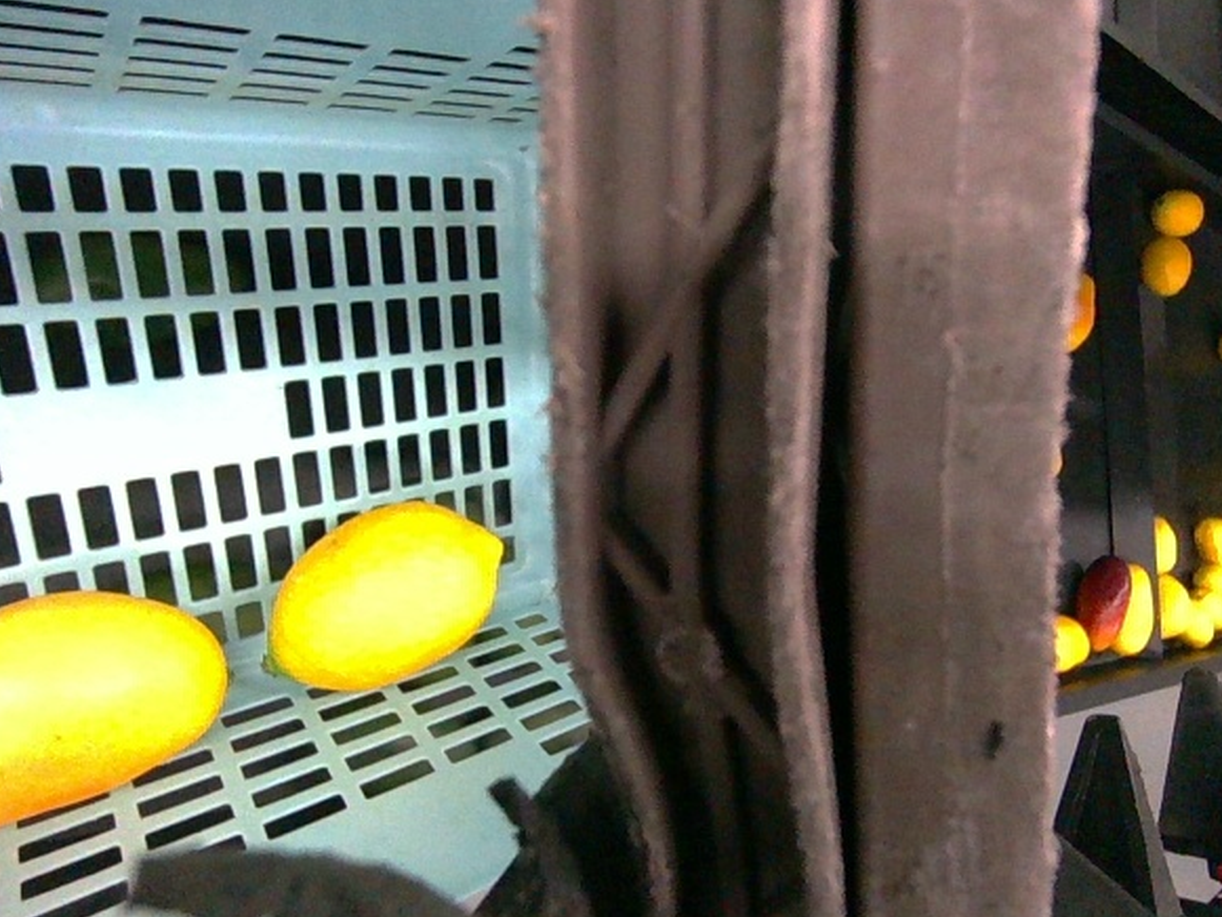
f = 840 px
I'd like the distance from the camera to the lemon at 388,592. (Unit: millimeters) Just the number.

290

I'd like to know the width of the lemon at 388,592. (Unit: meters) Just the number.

0.08

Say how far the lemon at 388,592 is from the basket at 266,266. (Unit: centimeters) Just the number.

12

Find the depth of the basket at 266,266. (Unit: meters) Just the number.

0.29

